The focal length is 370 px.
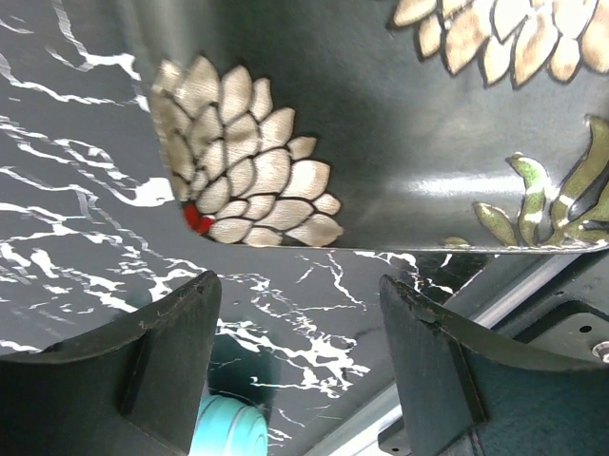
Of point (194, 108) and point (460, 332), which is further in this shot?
point (194, 108)

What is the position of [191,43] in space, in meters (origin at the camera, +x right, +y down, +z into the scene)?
(-0.047, -0.077, 0.151)

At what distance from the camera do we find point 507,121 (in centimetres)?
14.9

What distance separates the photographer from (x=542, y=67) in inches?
5.31

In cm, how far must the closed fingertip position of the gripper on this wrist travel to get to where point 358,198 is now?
4.8

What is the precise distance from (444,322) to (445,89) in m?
0.099

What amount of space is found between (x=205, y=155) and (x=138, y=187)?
0.057m

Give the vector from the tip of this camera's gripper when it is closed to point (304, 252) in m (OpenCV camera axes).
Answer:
(0.001, -0.008, 0.059)

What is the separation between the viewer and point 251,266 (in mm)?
218

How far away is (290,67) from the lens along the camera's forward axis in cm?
14.9

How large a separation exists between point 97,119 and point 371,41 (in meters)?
0.130

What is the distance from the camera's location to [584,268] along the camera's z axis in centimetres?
19.6

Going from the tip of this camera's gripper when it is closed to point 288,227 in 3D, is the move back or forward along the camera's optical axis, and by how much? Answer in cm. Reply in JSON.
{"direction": "forward", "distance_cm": 2.1}

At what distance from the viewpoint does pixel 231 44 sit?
148 mm

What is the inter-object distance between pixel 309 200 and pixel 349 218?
0.020 m

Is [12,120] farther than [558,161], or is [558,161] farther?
[12,120]

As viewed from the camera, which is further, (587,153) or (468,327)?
(587,153)

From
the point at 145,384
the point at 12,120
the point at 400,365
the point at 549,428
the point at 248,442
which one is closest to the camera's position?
the point at 549,428

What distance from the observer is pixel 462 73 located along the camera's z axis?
0.463ft

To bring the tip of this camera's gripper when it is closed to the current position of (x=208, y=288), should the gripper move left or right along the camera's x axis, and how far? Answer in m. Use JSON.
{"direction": "left", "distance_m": 0.032}

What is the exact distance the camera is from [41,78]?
0.166 metres

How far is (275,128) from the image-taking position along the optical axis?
0.158 m

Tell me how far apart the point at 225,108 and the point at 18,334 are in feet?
0.862

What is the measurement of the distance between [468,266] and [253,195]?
4.85 inches

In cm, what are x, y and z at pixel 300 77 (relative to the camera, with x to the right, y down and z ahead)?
(-0.2, -6.3, 15.0)

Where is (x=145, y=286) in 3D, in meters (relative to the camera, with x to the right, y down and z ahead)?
(-0.103, 0.035, 0.238)

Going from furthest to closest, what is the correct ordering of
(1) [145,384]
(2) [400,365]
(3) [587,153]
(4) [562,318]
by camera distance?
(4) [562,318] → (3) [587,153] → (2) [400,365] → (1) [145,384]
